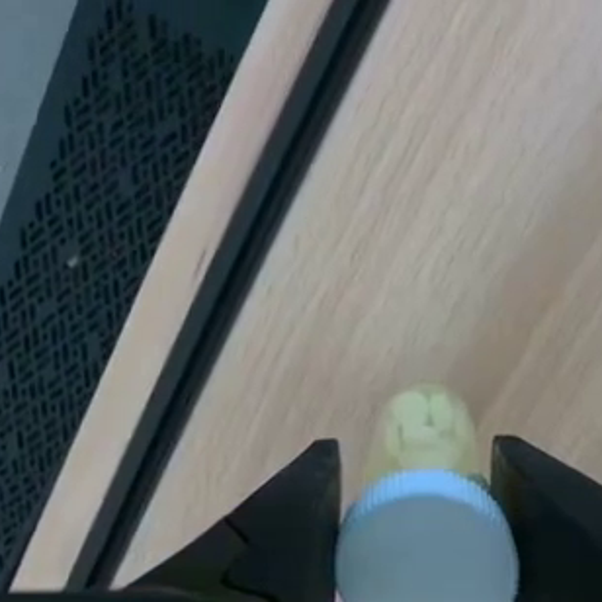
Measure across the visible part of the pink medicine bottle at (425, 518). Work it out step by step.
Actual size ≈ 2.2 cm
Endpoints: (344, 518), (505, 518)
Apparent size = 505 - 344 = 161 px
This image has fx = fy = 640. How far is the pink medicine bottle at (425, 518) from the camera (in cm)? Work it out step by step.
Distance = focal length · actual size / apparent size = 640 · 2.2 / 161 = 8.7 cm
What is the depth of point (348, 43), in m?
0.161
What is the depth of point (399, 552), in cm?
8.6
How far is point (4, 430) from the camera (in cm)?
53.8
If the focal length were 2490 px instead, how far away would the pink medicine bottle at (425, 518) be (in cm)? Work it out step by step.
Distance = focal length · actual size / apparent size = 2490 · 2.2 / 161 = 34.0 cm
